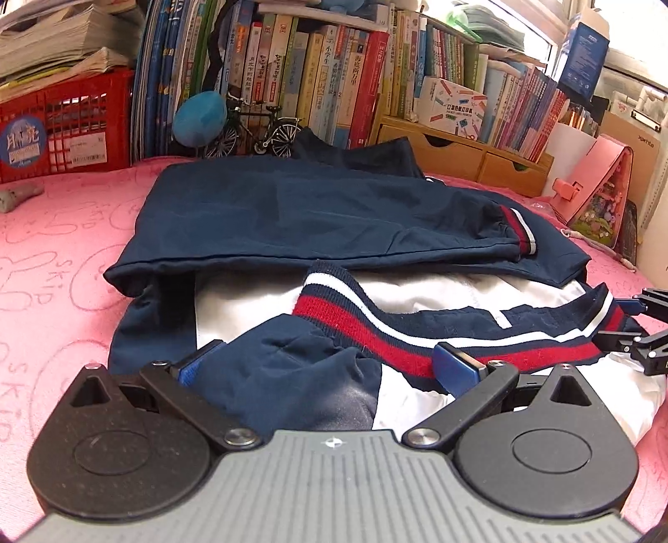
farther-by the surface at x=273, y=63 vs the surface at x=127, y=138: 2 inches
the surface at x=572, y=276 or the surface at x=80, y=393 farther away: the surface at x=572, y=276
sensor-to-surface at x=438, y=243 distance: 9 inches
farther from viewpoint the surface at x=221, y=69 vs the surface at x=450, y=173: the surface at x=450, y=173
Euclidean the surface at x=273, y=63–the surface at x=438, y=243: 14 inches
